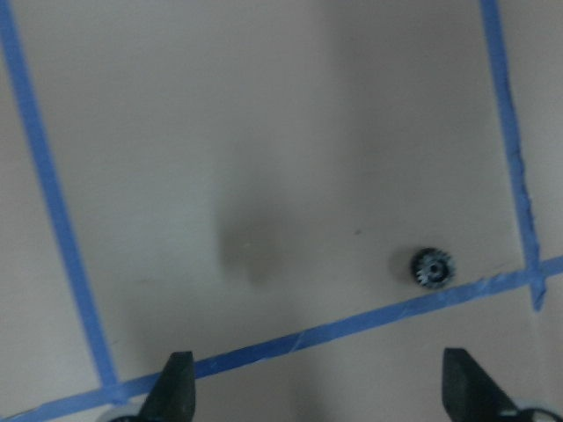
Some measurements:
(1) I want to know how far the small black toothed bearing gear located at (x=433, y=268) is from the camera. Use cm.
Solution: Approximately 22.4 centimetres.
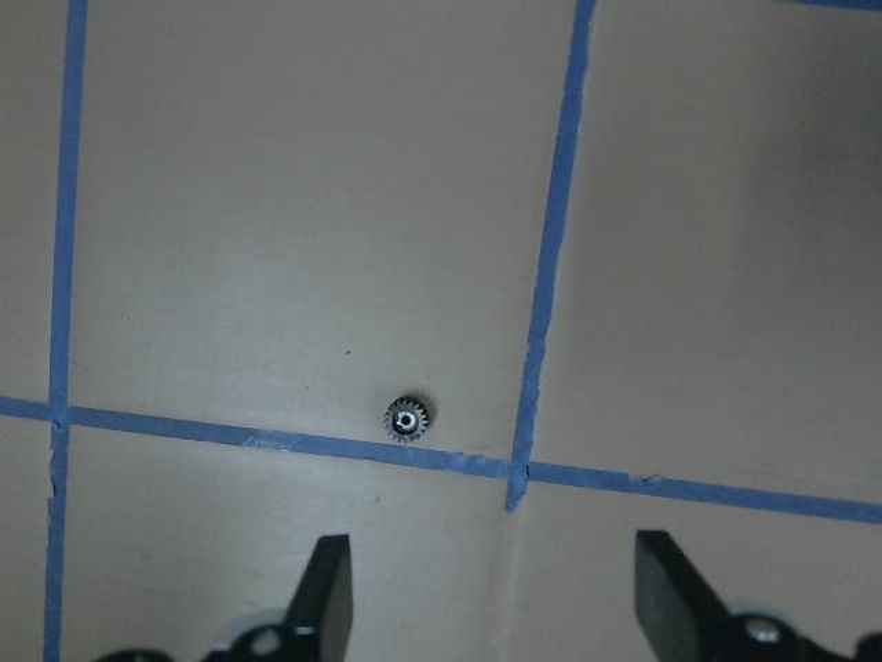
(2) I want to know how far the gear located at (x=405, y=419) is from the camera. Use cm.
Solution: Approximately 32.4 centimetres.
